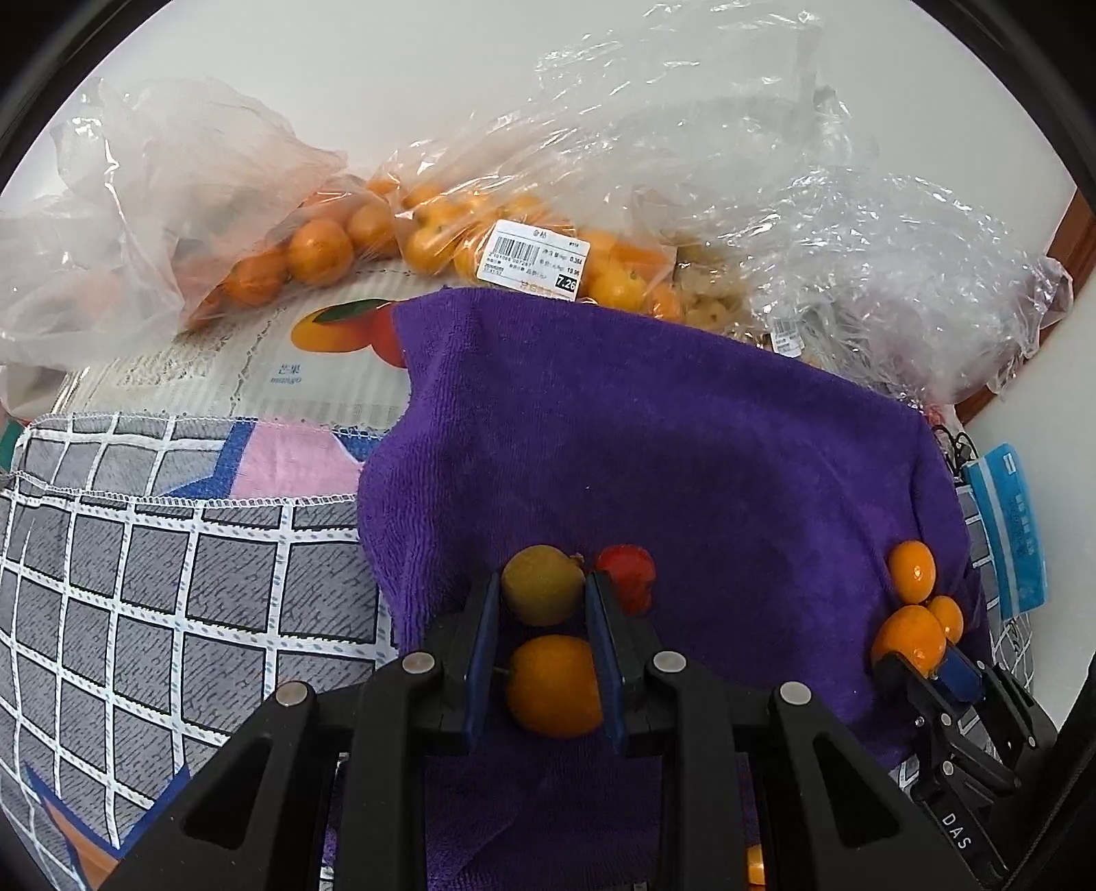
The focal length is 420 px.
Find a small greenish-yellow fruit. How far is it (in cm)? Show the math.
Location: (542, 583)
Opposite edges: (523, 622), (559, 550)
Size in the image = sqrt((559 - 523)^2 + (622 - 550)^2) = 80 px
True size ≈ 2.4 cm
Depth = focal length * true size / size in the image = 420 * 2.4 / 80 = 12.6 cm
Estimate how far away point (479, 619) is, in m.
0.09
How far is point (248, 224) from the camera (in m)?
0.12
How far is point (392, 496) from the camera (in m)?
0.12
